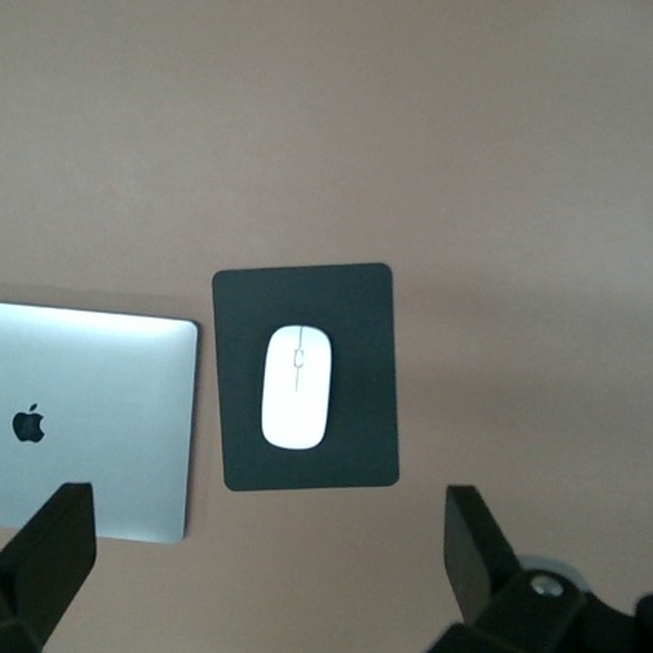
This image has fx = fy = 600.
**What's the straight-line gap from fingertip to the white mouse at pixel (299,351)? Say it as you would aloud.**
Thirty-seven centimetres

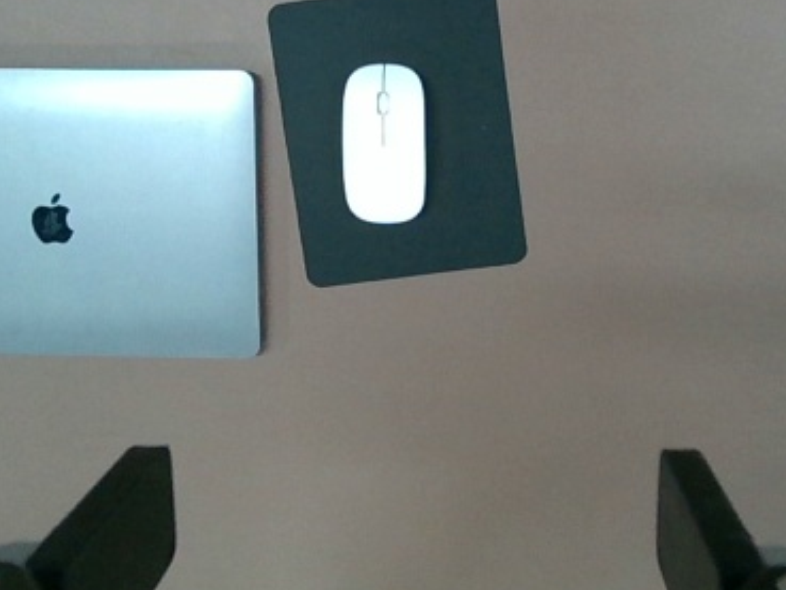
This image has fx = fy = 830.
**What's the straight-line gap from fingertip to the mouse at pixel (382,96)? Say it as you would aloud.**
Forty-four centimetres

